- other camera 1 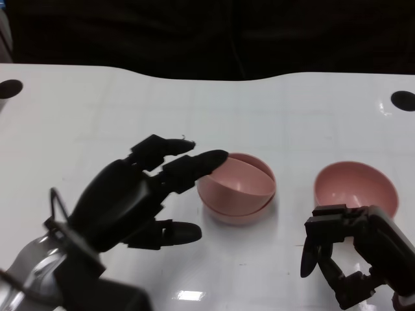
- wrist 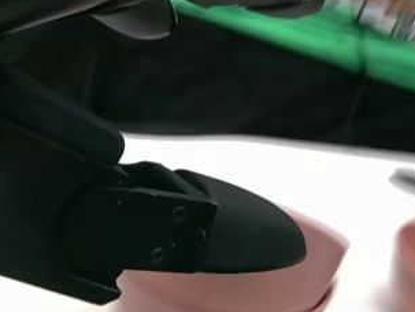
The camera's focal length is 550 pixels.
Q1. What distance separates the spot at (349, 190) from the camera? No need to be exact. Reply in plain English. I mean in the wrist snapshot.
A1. I'd estimate 566 mm.

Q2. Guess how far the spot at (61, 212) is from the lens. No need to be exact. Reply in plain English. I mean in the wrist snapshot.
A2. 96 mm.

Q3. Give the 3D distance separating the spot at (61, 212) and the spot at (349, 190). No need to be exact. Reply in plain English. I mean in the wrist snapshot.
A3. It's about 501 mm.

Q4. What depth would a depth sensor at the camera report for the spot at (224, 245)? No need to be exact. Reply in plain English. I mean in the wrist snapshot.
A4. 123 mm, roughly.

